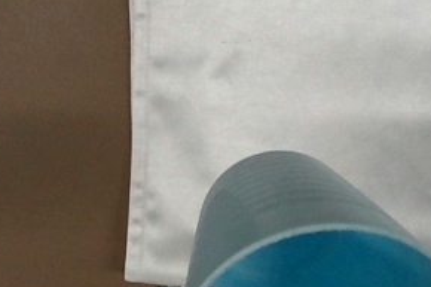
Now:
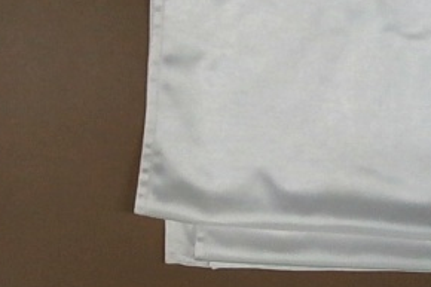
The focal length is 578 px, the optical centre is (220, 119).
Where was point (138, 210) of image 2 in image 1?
[130, 276]
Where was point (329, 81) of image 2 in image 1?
[387, 83]
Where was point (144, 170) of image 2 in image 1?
[135, 220]
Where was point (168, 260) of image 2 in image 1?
out of view
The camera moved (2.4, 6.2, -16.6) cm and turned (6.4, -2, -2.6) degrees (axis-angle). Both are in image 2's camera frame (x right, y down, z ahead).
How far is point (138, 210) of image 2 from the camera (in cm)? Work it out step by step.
In image 1: (130, 276)
Lens distortion: small
Corrected for the turn = (130, 276) rotated by (-6.4, 2, 2.6) degrees = (139, 343)
Shift in y = 343 - 210 = 133 px
Pixels from centre = 343 - 119 = 224 px
Depth = (focal length × move down - pixels from centre × move ahead) / shift = (578 × 6.2 - 224 × (-16.6)) / 133 = (3583.6 - (-3718.4)) / 133 = 7302 / 133 = 54.9 cm
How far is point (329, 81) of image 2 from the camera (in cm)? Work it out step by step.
In image 1: (387, 83)
Lens distortion: small
Corrected for the turn = (387, 83) rotated by (-6.4, 2, 2.6) degrees = (409, 156)
Shift in x = 409 - 329 = 80 px
Pixels from centre = 409 - 220 = 189 px
Depth = (focal length × move right - pixels from centre × move ahead) / shift = (578 × 2.4 - 189 × (-16.6)) / 80 = (1387.2 - (-3137.4)) / 80 = 4524.6 / 80 = 56.6 cm
